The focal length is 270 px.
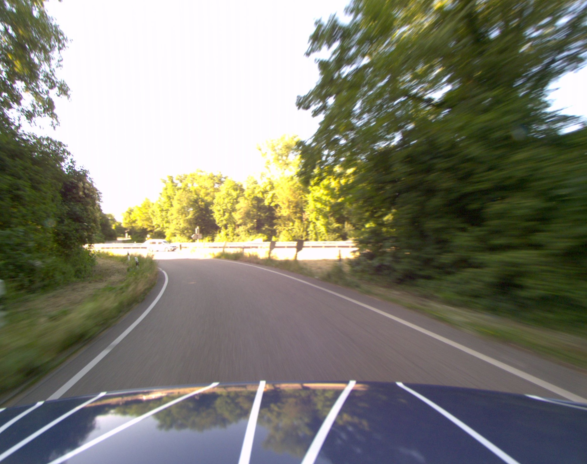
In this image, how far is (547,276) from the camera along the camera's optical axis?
194 inches

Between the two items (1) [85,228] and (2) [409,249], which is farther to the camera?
(1) [85,228]

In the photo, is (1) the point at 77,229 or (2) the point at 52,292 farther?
(1) the point at 77,229

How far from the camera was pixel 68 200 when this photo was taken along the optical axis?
13533 millimetres

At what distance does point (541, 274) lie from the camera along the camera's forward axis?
4917mm

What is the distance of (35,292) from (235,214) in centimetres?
6311

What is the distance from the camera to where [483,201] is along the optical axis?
645 cm

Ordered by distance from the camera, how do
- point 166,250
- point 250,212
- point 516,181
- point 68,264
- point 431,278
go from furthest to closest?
point 250,212 → point 166,250 → point 68,264 → point 431,278 → point 516,181

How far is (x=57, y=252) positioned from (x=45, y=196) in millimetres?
2895

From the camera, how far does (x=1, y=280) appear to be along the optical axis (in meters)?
7.12

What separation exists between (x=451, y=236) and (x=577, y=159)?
2.40 m

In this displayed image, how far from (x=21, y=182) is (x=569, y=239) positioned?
49.3 ft

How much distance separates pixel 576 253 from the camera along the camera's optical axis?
4.71 m

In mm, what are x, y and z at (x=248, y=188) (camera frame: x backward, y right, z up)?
(-76824, -13575, 12547)

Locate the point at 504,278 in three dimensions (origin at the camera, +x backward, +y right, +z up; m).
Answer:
(-5.15, 3.67, -0.84)

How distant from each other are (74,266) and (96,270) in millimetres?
6350

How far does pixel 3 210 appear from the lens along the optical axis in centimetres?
753

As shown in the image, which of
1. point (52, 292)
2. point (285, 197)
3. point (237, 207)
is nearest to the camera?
point (52, 292)

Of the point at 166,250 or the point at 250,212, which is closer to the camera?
the point at 166,250

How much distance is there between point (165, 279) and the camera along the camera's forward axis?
12596mm

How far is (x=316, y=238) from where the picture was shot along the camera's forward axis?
6023cm

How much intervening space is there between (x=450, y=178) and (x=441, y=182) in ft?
0.77

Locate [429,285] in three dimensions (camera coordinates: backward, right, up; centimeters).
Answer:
(-825, 388, -159)
